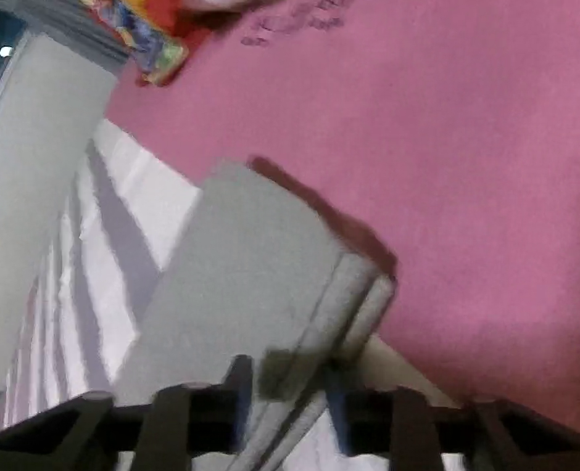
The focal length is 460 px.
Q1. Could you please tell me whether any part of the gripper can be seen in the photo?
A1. Yes, dark gripper parts are visible along the bottom edge.

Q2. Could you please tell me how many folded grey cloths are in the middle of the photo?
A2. One folded cloth

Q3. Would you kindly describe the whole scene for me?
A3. A folded grey cloth lies on fabric that is pink on one side and striped in white and greyish purple on the other. A colourful item is partly visible at the top, and dark gripper parts stretch along the bottom edge. The picture is rather blurry.

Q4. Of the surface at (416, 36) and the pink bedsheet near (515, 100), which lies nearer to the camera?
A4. The pink bedsheet near (515, 100).

